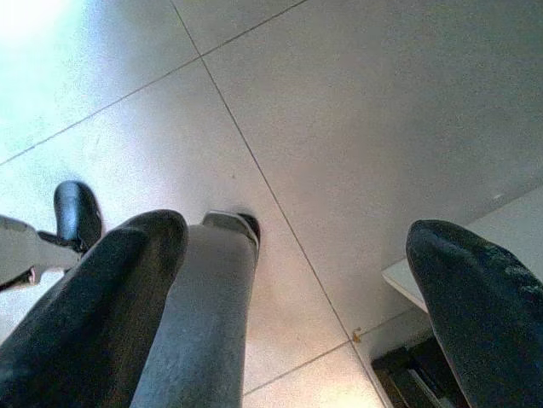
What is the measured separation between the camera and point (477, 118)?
0.602 metres

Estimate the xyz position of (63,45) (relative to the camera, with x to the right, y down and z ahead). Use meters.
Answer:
(-0.362, -0.275, 0.593)

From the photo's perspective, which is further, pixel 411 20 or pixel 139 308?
pixel 411 20

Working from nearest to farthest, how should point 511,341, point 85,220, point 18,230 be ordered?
1. point 511,341
2. point 18,230
3. point 85,220

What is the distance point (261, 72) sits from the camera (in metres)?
0.592

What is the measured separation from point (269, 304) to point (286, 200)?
188 mm

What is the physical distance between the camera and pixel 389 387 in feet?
1.978

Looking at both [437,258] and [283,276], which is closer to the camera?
[437,258]

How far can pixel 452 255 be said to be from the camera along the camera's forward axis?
0.252 feet

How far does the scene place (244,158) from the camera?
1.962 feet

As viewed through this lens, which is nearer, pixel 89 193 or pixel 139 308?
pixel 139 308

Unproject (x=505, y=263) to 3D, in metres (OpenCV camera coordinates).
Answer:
(0.046, 0.012, 0.068)

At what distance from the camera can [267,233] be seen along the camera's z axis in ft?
1.993

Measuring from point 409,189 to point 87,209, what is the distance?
1.837ft

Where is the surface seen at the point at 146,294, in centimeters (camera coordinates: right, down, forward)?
(-2.7, 2.0, 7.5)

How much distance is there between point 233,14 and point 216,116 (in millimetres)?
177

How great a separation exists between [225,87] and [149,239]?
1.835ft

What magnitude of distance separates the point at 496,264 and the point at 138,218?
79 millimetres

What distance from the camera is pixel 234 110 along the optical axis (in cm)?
59.4

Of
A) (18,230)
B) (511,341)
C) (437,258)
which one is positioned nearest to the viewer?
(511,341)

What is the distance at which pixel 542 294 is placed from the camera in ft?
0.201

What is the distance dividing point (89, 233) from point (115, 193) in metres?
0.079

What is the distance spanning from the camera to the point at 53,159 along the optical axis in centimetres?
59.9
